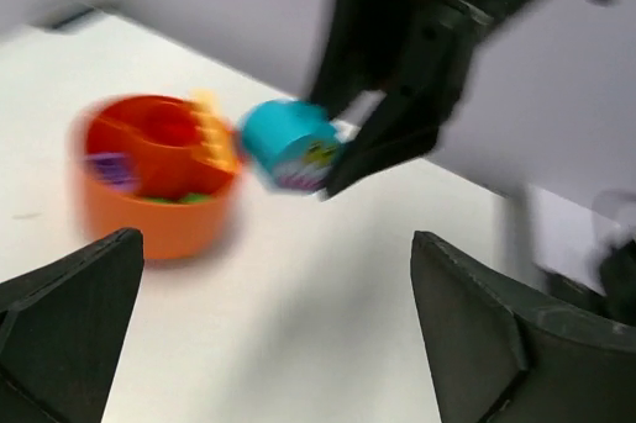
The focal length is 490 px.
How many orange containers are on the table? There is one orange container.
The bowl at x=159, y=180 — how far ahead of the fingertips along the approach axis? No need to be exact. 8 inches
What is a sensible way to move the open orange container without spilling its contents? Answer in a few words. Keep it upright and level.
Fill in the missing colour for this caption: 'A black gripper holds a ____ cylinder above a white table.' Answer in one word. Turquoise
